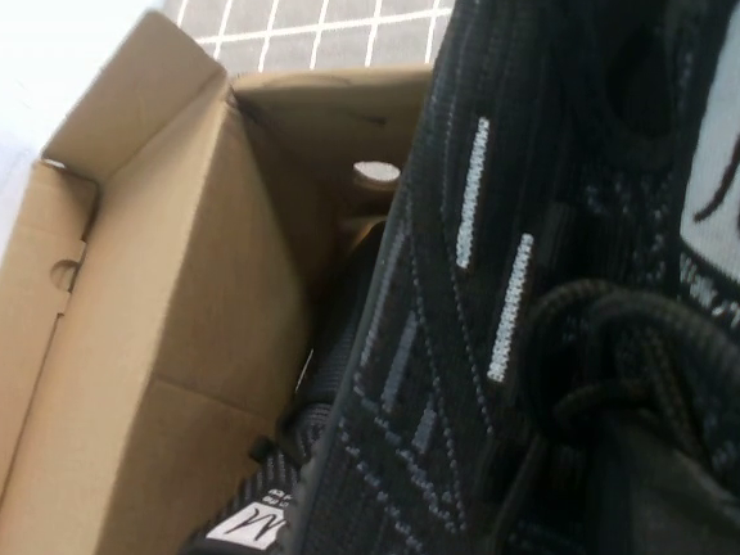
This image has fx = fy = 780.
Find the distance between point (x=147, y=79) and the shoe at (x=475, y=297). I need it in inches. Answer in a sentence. As the crow flies, point (x=147, y=79) to the shoe at (x=475, y=297) is 11.0 inches.
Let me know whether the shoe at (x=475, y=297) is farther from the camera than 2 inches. yes
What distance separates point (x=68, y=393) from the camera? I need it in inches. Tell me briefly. The photo places point (x=68, y=393) at a depth of 15.4 inches.
